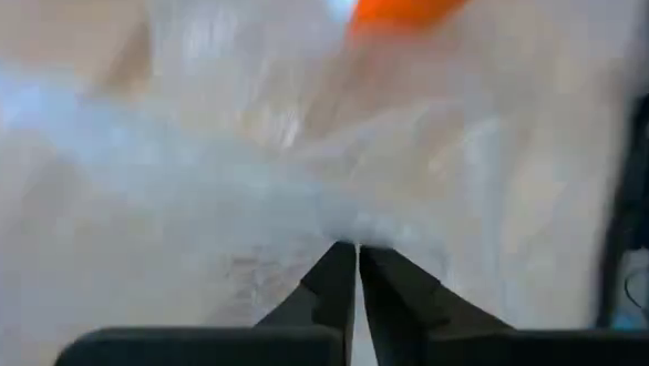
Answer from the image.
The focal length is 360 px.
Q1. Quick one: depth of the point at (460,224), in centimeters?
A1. That's 21.4 centimeters.

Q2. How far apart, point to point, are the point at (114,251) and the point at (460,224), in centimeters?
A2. Roughly 18.7 centimeters in a straight line.

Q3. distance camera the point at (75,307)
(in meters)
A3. Roughly 0.161 meters from the viewpoint.

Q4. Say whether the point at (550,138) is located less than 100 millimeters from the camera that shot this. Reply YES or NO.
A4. NO

